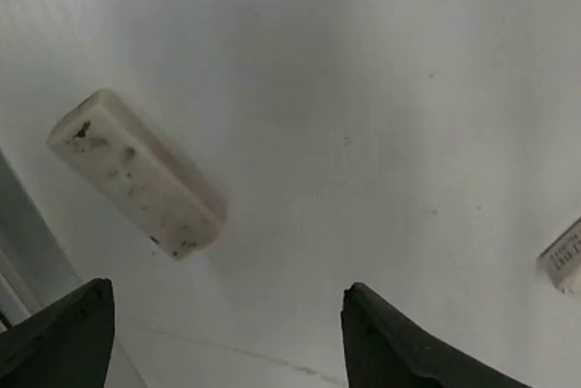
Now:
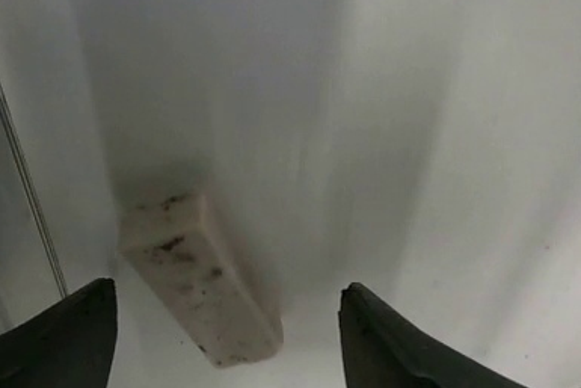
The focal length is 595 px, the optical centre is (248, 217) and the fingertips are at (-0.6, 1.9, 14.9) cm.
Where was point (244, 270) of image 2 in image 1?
[157, 147]
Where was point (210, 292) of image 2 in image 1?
[134, 174]
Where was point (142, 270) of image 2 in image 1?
[71, 162]
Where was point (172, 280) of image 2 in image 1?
[99, 167]
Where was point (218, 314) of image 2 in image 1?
[150, 198]
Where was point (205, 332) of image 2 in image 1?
[149, 220]
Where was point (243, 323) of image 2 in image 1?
[177, 204]
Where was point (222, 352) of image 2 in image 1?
[172, 240]
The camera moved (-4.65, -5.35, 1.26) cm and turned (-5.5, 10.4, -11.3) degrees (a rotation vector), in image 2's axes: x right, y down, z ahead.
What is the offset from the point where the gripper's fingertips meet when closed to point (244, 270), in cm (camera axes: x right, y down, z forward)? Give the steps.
In image 1: (157, 147)
Lens distortion: small
Without the rotation = (157, 147) rotated by (5.5, -10.4, 11.3) degrees = (63, 55)
Parallax in y = 55 - 270 = -215 px
Pixels from centre = 55 - 217 = -162 px
Depth = (focal length * move down - pixels from centre * move ahead) / parallax = (595 * (-5.35) - (-162) * 1.26) / (-215) = (-3183.25 - (-204.12)) / (-215) = -2979.13 / (-215) = 13.9 cm
Right of the camera = (x - centre x) * depth / focal length = (244 - 248) * 13.9 / 595 = -0.1 cm
Down from the camera = (y - centre y) * depth / focal length = (270 - 217) * 13.9 / 595 = 1.2 cm
Offset = (right, down, depth) - fingertips = (-0.1, 1.2, 13.9) - (-0.6, 1.9, 14.9) = (0.5, -0.7, -1.0) cm
Between the fingers? maybe
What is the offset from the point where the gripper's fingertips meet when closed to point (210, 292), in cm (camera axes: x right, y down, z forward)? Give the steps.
In image 1: (134, 174)
Lens distortion: small
Without the rotation = (134, 174) rotated by (5.5, -10.4, 11.3) degrees = (32, 78)
Parallax in y = 78 - 292 = -214 px
Pixels from centre = 78 - 217 = -139 px
Depth = (focal length * move down - pixels from centre * move ahead) / parallax = (595 * (-5.35) - (-139) * 1.26) / (-214) = (-3183.25 - (-175.14)) / (-214) = -3008.11 / (-214) = 14.1 cm
Right of the camera = (x - centre x) * depth / focal length = (210 - 248) * 14.1 / 595 = -0.9 cm
Down from the camera = (y - centre y) * depth / focal length = (292 - 217) * 14.1 / 595 = 1.8 cm
Offset = (right, down, depth) - fingertips = (-0.9, 1.8, 14.1) - (-0.6, 1.9, 14.9) = (-0.3, -0.1, -0.8) cm
Between the fingers? yes
